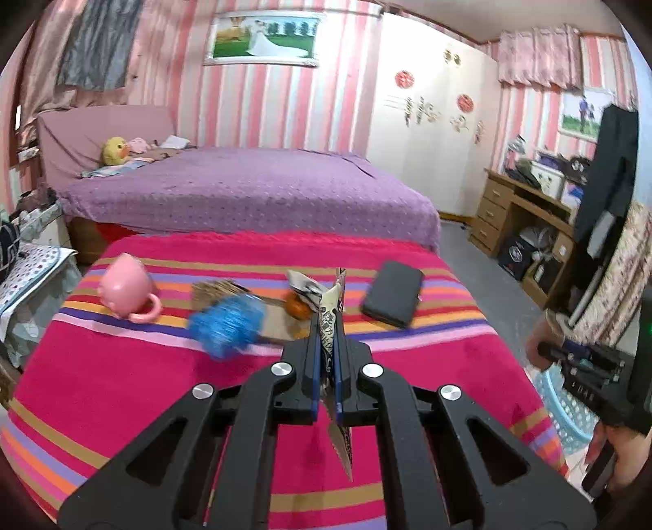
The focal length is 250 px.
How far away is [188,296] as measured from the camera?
32.9 centimetres

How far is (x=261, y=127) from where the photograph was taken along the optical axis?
2529 millimetres

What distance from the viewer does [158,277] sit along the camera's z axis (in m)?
0.346

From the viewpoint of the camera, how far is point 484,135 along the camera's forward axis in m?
2.202

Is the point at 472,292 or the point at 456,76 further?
the point at 456,76

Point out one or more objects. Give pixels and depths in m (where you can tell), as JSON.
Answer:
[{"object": "orange peel", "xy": [300, 306], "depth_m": 0.319}, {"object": "blue basket", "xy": [558, 416]}, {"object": "pink mug", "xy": [126, 292], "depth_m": 0.249}, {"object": "flat printed wrapper", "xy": [332, 326]}, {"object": "striped blanket", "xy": [122, 375]}, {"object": "crumpled blue plastic bag", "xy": [226, 324], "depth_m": 0.240}]

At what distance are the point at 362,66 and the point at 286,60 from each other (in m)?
0.865

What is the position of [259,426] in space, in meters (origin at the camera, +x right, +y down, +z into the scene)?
(-0.016, 0.040, 0.049)

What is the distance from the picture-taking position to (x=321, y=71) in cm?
226.9

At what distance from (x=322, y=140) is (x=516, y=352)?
8.994 ft

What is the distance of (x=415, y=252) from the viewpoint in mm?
527

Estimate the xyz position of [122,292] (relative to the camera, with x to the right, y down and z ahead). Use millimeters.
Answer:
(-263, 43, 244)

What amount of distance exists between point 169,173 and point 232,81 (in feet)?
6.122

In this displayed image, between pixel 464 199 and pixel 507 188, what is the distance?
88.8cm

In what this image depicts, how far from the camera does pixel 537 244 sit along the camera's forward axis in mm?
1502

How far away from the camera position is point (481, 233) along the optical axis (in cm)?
203.9

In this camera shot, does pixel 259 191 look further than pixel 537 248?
No

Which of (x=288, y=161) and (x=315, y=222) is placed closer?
(x=315, y=222)
